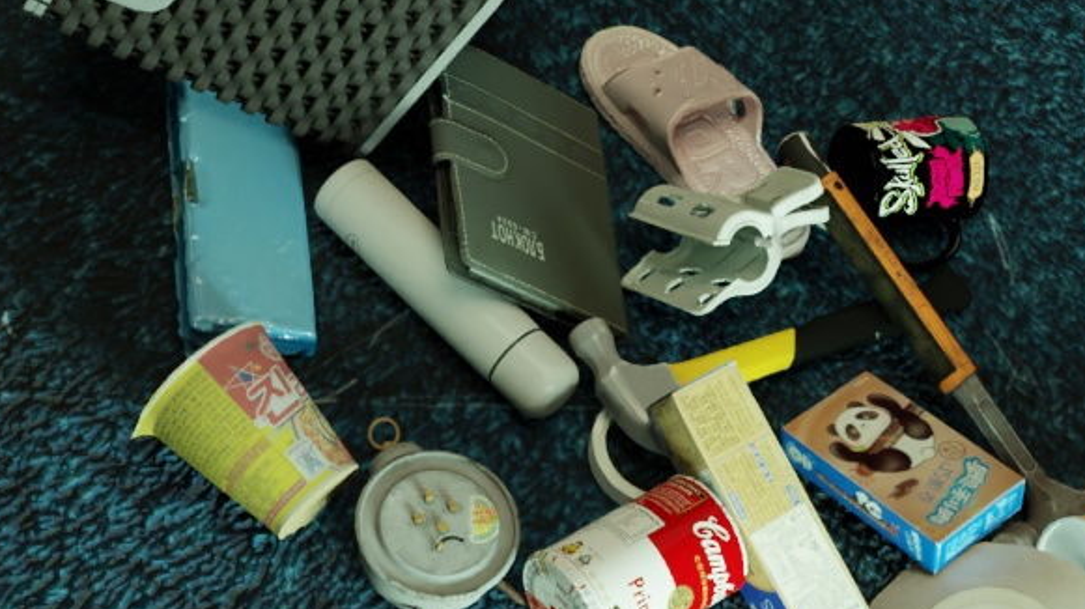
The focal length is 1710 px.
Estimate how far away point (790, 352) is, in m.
1.223
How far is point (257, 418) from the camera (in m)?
1.031
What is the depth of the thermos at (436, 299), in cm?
118.8
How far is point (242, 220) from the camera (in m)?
1.167
